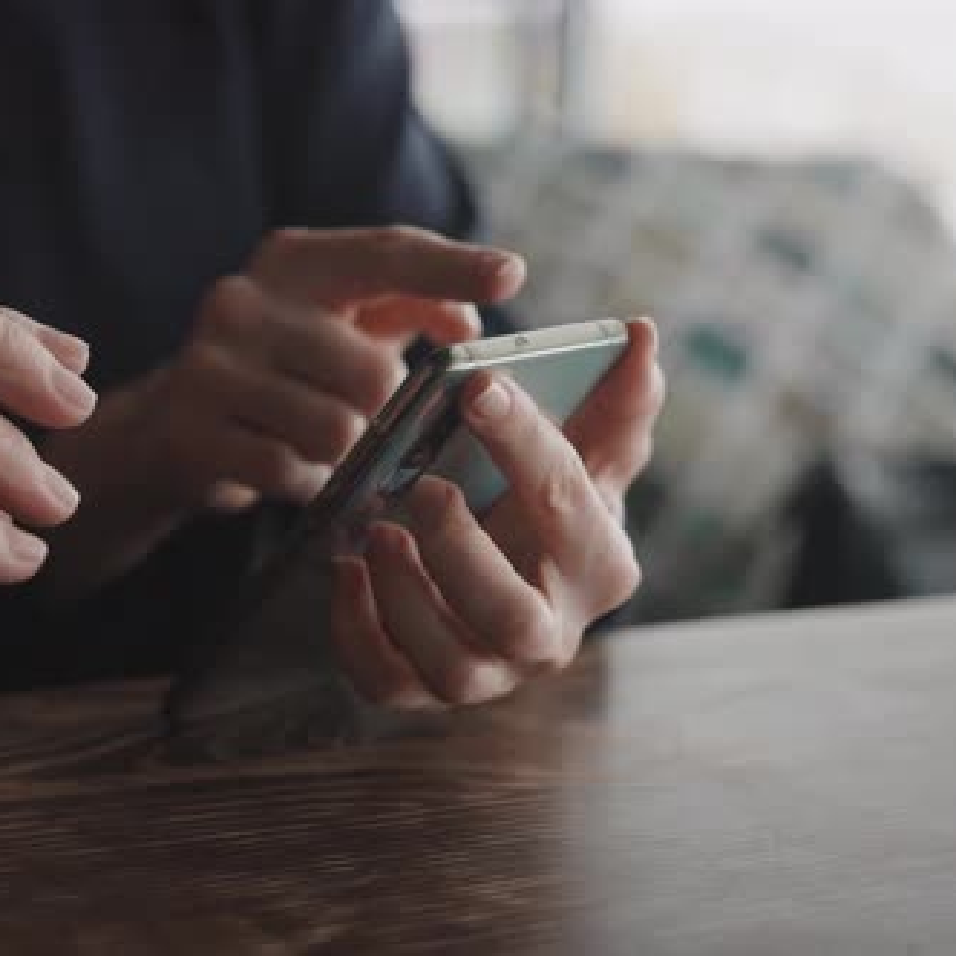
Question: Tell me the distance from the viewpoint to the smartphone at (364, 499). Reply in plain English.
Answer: 46.3 centimeters from the camera.

